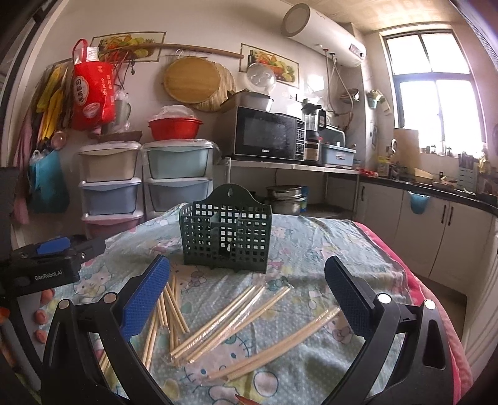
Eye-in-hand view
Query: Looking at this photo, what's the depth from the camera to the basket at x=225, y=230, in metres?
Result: 0.352
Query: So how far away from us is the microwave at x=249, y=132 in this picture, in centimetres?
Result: 93.2
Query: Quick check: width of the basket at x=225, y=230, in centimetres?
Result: 17.3
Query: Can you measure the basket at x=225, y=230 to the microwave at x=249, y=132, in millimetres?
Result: 715
